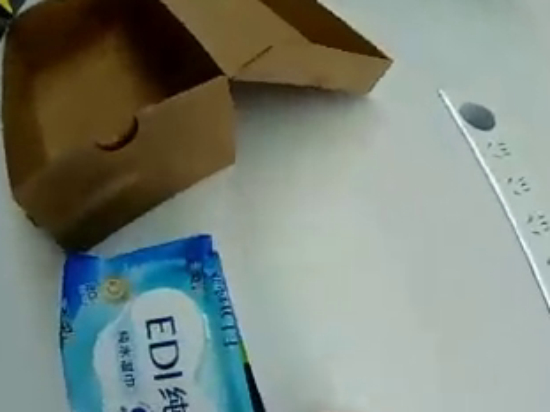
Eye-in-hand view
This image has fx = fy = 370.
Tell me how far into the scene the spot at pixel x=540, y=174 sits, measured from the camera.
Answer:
0.304 meters.
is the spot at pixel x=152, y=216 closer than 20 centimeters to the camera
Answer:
No.
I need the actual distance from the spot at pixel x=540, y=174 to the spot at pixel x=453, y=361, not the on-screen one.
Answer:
0.218 meters.
